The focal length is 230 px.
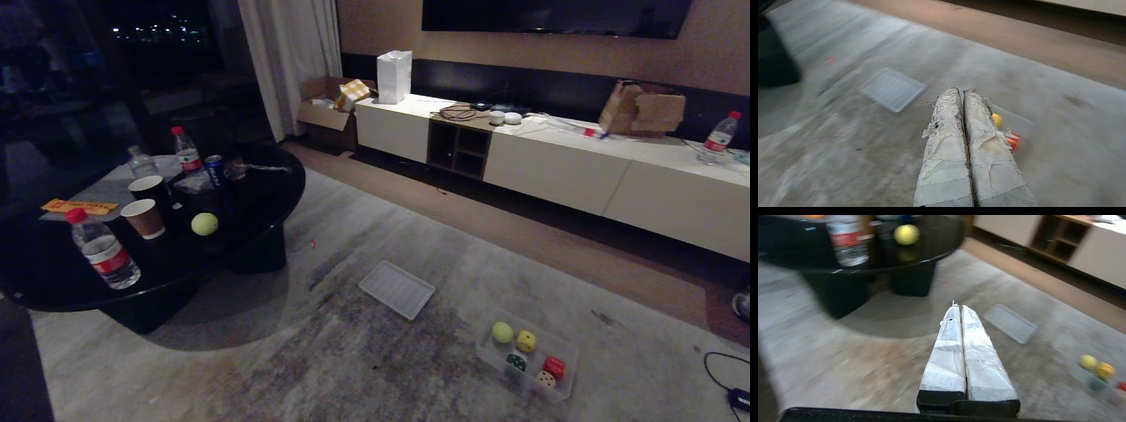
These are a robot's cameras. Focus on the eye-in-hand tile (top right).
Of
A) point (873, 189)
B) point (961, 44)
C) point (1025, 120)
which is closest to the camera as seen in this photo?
point (873, 189)

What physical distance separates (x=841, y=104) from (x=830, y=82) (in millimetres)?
190

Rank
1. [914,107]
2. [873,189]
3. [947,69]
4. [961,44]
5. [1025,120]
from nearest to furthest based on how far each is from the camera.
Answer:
[873,189], [1025,120], [914,107], [947,69], [961,44]

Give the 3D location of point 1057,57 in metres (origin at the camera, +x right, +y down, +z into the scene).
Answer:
(0.552, -0.220, 1.110)

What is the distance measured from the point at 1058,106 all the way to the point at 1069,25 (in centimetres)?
61.9

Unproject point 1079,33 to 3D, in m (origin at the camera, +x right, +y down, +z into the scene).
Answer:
(0.719, -0.368, 1.218)

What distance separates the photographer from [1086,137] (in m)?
0.80

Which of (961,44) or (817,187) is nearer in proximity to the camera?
(817,187)

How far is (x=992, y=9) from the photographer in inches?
58.12

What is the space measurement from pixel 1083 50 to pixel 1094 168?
0.64m

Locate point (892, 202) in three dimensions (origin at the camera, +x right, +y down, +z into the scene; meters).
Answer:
(-0.157, 0.316, 0.723)

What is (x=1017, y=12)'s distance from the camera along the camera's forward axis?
142.2 centimetres

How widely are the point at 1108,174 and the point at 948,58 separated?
0.81m

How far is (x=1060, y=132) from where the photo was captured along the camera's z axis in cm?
82.5

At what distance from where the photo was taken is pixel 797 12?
1791 millimetres

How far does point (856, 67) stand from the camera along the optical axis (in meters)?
1.22

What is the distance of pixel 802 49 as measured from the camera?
1413 millimetres

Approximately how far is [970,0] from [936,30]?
0.40 m

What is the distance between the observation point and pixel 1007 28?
52.07 inches

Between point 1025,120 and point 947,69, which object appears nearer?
point 1025,120

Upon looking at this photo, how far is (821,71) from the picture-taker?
123.9 centimetres

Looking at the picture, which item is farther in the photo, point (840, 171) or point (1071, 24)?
point (1071, 24)

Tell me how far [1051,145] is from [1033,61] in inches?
18.22
